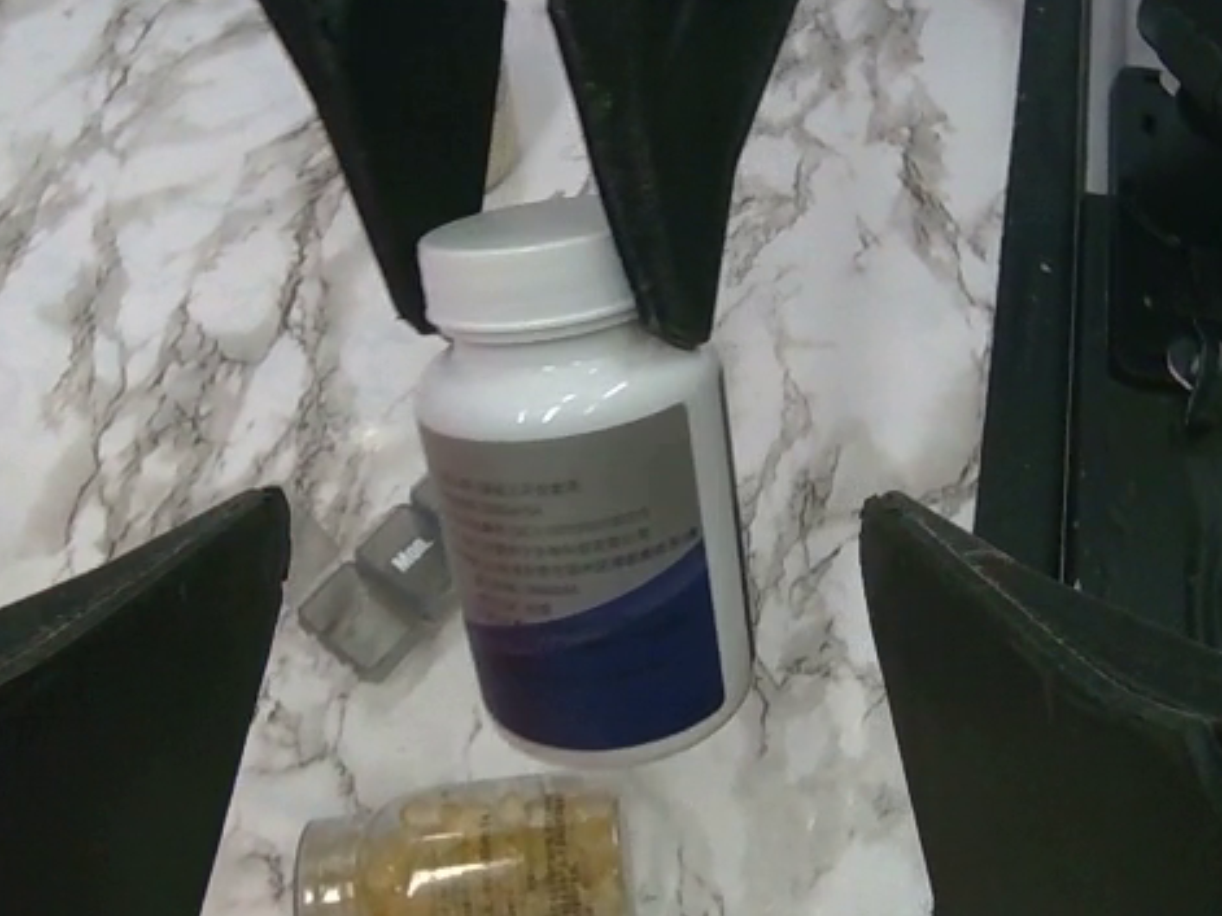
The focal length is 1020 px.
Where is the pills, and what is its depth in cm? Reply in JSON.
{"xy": [465, 878], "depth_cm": 28.5}
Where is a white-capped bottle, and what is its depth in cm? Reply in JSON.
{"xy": [569, 512], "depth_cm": 14.6}
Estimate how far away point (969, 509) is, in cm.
39.0
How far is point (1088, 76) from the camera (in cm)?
52.9
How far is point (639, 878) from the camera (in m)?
0.321
